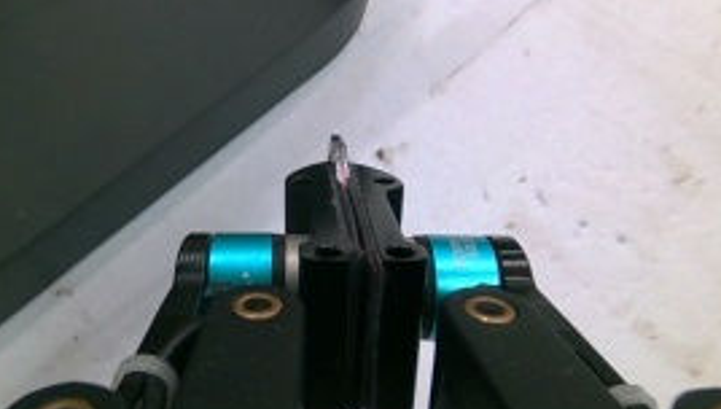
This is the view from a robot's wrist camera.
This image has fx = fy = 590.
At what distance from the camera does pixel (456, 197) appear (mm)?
~211 millimetres

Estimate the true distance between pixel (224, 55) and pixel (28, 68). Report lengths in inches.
~2.8 inches

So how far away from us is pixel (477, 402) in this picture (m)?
~0.065 metres

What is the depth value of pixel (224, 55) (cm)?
~21.4 centimetres

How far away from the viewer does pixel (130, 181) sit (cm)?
~15.8 centimetres

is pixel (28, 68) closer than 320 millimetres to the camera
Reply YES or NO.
YES

